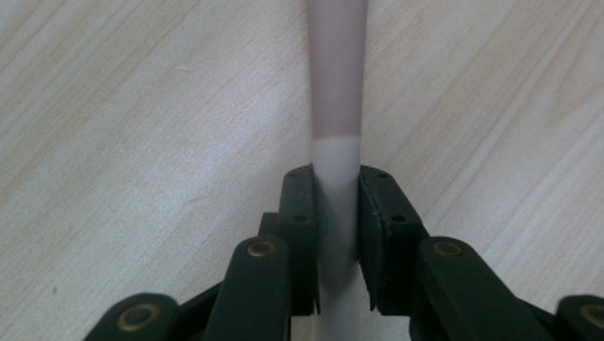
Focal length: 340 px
**Question:** Find a white stem. Give the pixel, then the depth in mm. Write 'NOT_FOUND' for anything that's not in the picture.
**Answer:** (335, 153), 89 mm

**Question:** Tell me the distance between the camera and the surface at (317, 318).
**Answer:** approximately 90 mm

